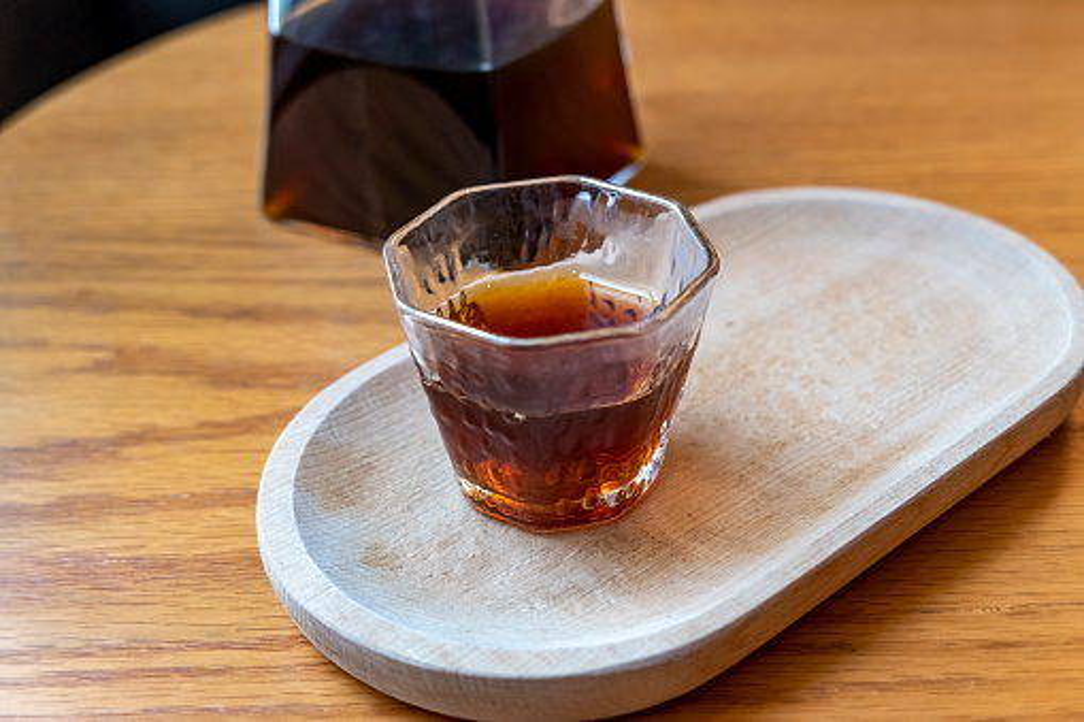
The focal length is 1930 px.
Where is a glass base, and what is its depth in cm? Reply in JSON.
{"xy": [567, 507], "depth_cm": 45.6}
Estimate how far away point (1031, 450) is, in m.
0.489
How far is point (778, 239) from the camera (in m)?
0.575
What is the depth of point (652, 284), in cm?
49.7
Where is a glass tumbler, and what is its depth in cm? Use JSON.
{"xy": [554, 339], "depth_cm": 42.8}
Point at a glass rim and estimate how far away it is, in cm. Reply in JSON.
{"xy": [576, 333], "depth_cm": 46.1}
